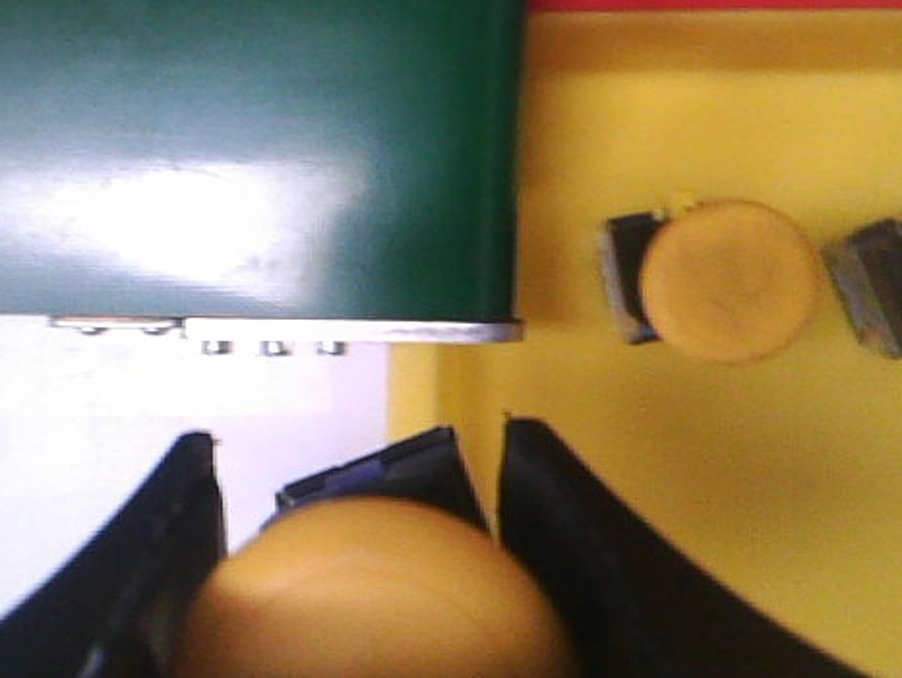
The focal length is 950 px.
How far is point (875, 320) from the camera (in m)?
0.26
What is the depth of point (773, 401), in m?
0.28
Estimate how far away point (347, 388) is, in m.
0.30
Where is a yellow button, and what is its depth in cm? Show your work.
Position in the image: (732, 268)
Edges: (641, 281), (819, 281)
Size in pixels = 819 - 641 = 178 px
True size: about 3.8 cm
Depth = focal length * true size / size in pixels = 950 * 3.8 / 178 = 20.3 cm
